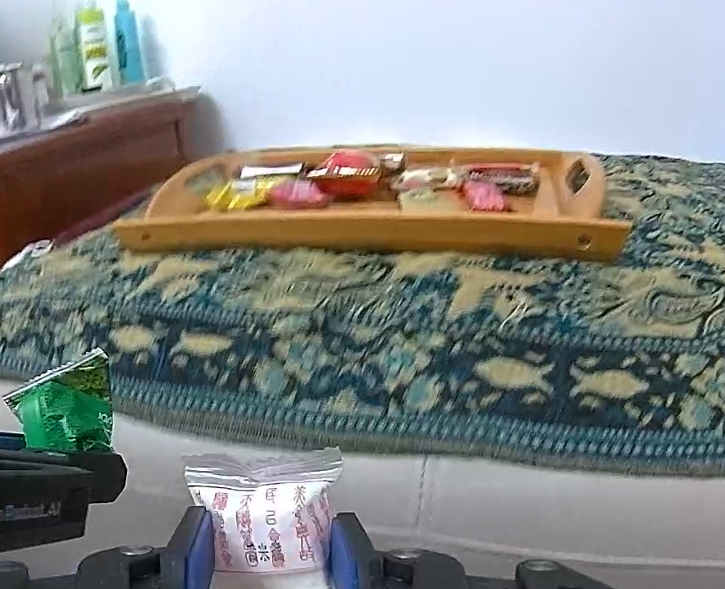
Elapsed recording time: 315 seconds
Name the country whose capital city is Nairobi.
Kenya

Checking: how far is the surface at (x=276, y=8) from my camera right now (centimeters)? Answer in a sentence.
It's about 91.1 cm away.

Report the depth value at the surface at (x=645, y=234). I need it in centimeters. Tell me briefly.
Somewhere near 42.7 cm.

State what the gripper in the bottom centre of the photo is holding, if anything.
It is holding a small white packet with red printed characters.

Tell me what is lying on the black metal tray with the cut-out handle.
The tray is light brown wood rather than black metal, and it has several colourful wrapped snacks on it.

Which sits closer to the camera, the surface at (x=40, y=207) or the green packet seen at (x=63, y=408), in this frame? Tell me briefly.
Looks like the green packet seen at (x=63, y=408).

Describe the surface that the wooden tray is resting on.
A patterned, fringed cloth

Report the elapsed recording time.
315 seconds

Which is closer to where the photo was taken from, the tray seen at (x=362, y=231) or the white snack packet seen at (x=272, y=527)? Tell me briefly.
Going with the white snack packet.

